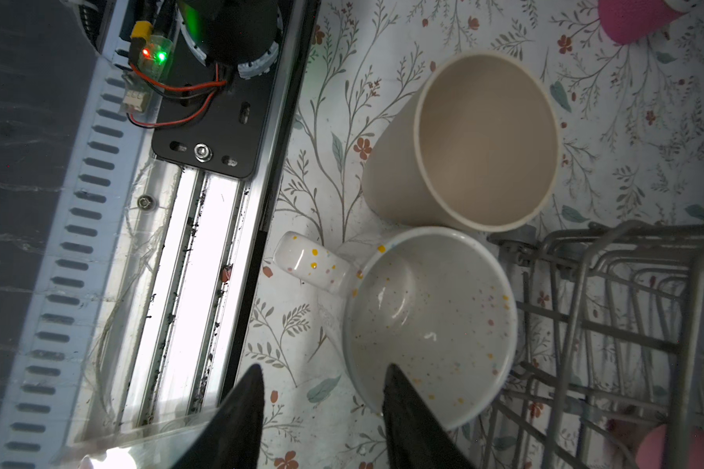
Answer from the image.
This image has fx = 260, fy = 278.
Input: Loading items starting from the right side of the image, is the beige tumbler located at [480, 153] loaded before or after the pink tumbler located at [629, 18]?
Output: After
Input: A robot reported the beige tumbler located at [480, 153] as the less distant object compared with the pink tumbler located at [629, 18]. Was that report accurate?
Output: Yes
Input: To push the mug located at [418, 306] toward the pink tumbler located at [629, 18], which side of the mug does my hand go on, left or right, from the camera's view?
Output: Left
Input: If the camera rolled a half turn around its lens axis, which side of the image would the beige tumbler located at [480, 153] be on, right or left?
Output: Left
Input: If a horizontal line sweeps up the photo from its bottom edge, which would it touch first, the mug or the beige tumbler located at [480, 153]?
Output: The mug
